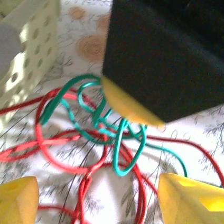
Pixel (212, 138) closer than pixel (91, 43)? Reply YES or NO.
Answer:
YES.
What's the range from the camera to pixel (4, 7)?
Answer:
6.5in.
Range to pixel (135, 75)?
Answer:
3.3in.
Pixel (68, 197) or pixel (111, 47): which one is nearer the camera?
Answer:
Pixel (111, 47).
Camera-to-pixel (215, 177) range?
Answer:
6.5in.
